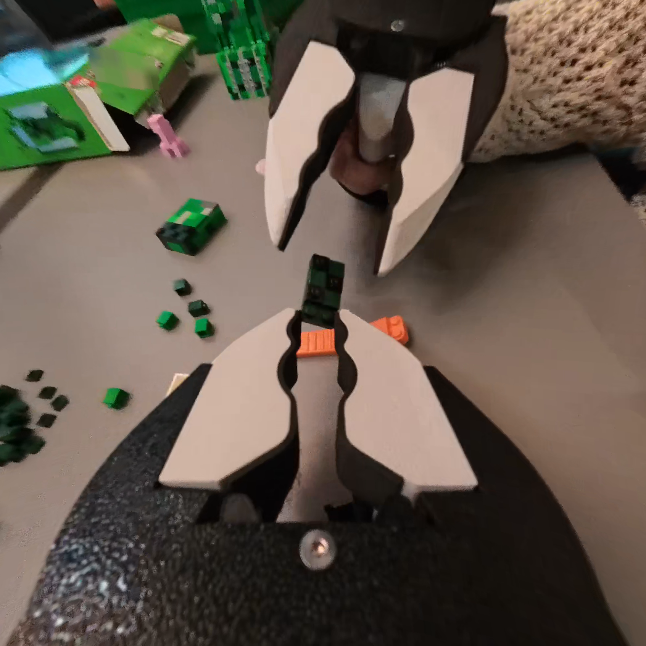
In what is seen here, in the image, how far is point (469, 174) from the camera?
0.256 meters

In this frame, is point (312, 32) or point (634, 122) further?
point (634, 122)

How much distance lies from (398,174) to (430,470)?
116 mm

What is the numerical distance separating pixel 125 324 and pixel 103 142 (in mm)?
298

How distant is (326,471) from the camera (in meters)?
0.145

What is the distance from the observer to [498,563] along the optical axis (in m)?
0.047

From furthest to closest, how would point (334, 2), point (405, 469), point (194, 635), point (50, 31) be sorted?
1. point (50, 31)
2. point (334, 2)
3. point (405, 469)
4. point (194, 635)

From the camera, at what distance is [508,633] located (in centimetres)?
4.0

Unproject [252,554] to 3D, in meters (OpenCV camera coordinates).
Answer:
(-0.011, 0.037, 0.047)

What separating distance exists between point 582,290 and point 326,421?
0.533 ft

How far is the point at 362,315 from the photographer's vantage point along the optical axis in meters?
0.195

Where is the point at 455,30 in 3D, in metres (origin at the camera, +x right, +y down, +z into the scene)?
(0.056, -0.123, 0.138)

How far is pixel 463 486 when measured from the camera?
6.2 centimetres

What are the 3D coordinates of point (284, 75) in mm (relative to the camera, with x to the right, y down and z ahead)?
(-17, -108, 140)

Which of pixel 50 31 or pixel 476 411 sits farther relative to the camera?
pixel 50 31

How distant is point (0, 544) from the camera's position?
0.148 metres

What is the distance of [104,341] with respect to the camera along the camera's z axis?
217 mm

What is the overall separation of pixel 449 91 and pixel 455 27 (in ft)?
0.090

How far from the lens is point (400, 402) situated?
0.268 feet

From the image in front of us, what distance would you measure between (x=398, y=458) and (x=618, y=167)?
320 mm

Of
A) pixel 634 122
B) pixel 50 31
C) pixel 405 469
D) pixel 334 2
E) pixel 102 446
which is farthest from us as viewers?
pixel 50 31

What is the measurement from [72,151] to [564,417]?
56.6cm

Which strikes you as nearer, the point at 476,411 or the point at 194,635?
the point at 194,635
